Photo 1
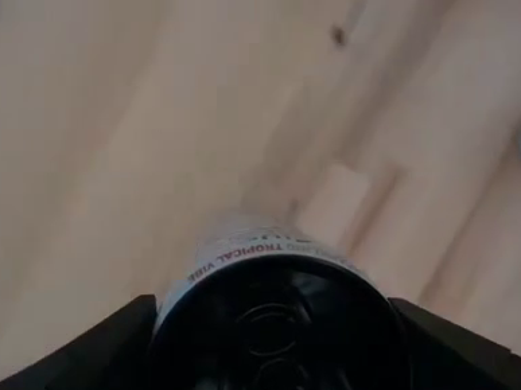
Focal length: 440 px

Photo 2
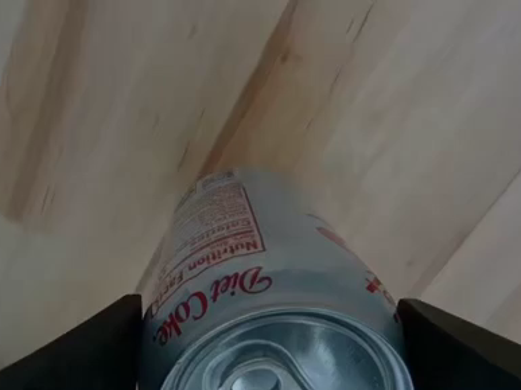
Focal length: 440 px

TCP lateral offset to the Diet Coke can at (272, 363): Left: 4 millimeters
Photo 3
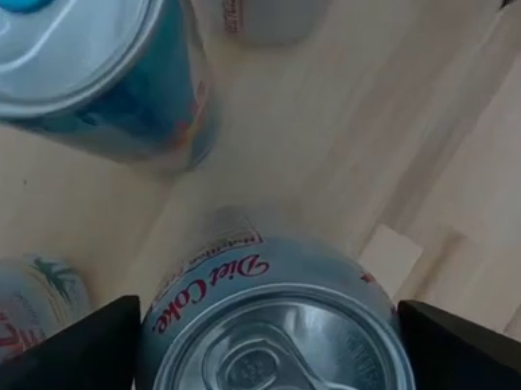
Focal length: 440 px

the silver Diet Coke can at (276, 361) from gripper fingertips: 20 millimeters
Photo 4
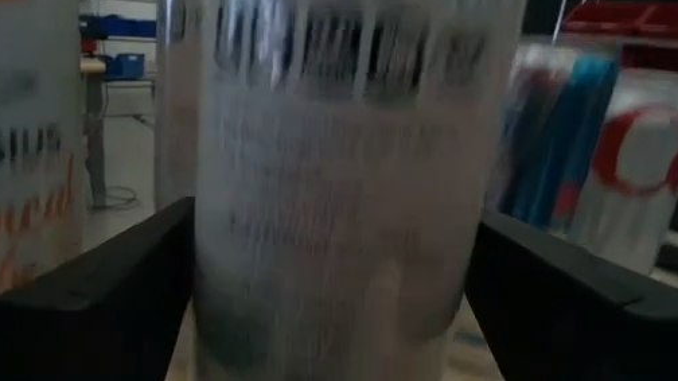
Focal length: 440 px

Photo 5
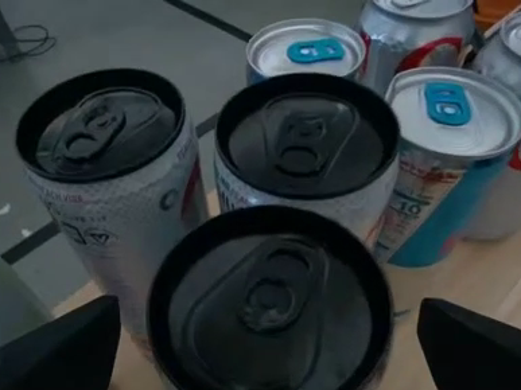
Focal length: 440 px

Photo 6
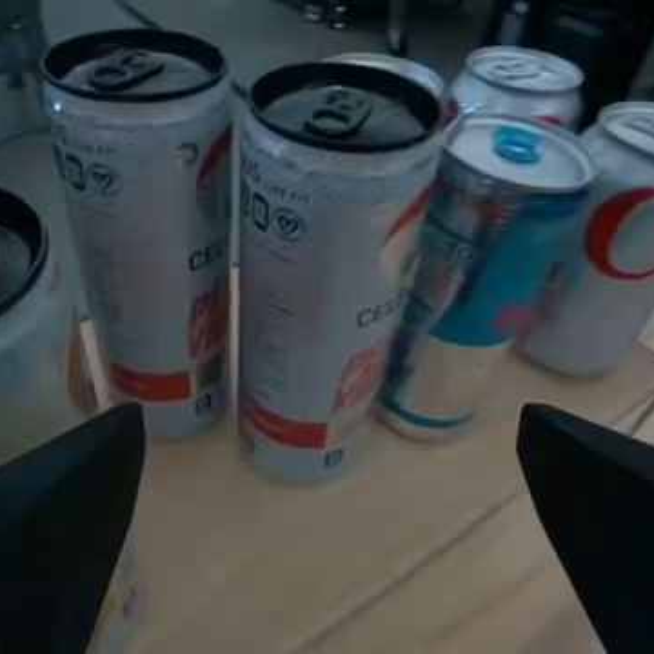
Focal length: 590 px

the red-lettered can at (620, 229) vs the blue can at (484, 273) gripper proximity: The blue can
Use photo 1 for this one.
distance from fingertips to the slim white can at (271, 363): 16 millimeters
